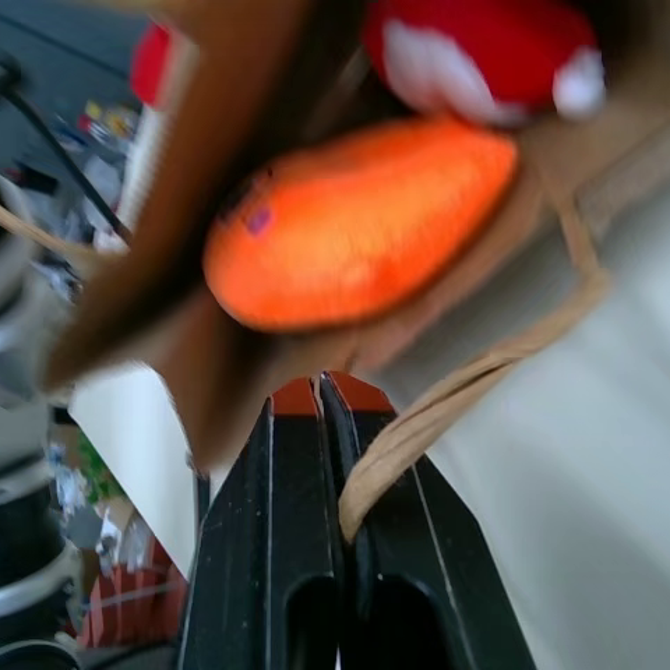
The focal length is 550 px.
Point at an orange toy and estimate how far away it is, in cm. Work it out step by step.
Pixel: (346, 226)
Edge pixels: (205, 275), (509, 178)
Span in pixels = sqrt((509 - 205)^2 + (275 - 178)^2) = 319 px
True span: about 9.6 cm
Depth = focal length * true span / span in pixels = 550 * 9.6 / 319 = 16.6 cm
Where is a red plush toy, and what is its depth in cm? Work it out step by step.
Pixel: (494, 62)
Edge pixels: (374, 62), (600, 62)
Span in pixels = 600 - 374 = 226 px
True span: about 6.3 cm
Depth = focal length * true span / span in pixels = 550 * 6.3 / 226 = 15.3 cm
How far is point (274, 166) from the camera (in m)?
0.183
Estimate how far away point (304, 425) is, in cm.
7.3
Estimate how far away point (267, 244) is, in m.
0.169
